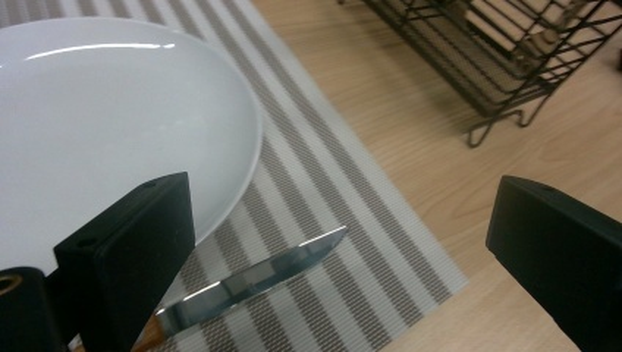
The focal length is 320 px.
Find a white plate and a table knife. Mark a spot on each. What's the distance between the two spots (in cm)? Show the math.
White plate: at (110, 125), depth ≈ 19.8 cm
Table knife: at (255, 279), depth ≈ 16.2 cm
Gap in the image plane ≈ 12.9 cm
Depth gap = 19.8 - 16.2 = 3.6 cm
Total distance = √(gap in the image plane² + depth gap²) = √(12.9² + 3.6²) = 13.4 cm
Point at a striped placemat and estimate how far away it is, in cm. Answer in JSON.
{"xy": [345, 191], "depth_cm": 20.3}
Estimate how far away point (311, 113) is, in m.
0.235
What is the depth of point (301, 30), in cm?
28.9
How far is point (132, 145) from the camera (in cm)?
19.3
